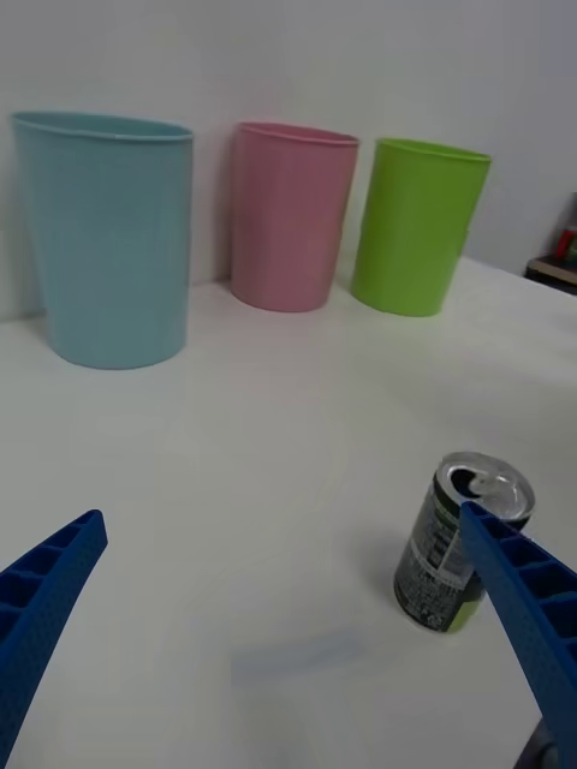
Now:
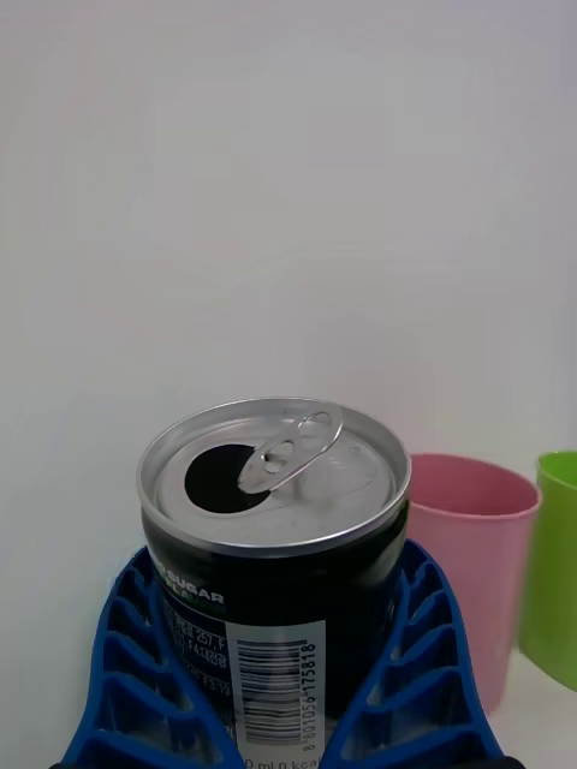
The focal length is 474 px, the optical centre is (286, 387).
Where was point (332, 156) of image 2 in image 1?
out of view
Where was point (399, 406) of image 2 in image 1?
[269, 70]
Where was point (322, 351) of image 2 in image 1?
out of view
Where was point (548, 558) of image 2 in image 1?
[371, 210]
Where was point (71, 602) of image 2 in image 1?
out of view
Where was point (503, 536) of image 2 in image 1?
[322, 159]
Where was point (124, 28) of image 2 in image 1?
out of view
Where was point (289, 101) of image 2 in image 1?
out of view
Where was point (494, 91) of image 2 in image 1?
out of view
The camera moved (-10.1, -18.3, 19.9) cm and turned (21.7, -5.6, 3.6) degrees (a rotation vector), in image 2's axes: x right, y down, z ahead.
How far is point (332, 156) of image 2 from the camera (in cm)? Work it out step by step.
Match in image 1: out of view, so can't triangulate
Depth ≈ 42.7 cm
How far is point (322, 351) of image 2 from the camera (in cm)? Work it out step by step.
Match in image 1: out of view, so can't triangulate
Depth ≈ 45.3 cm
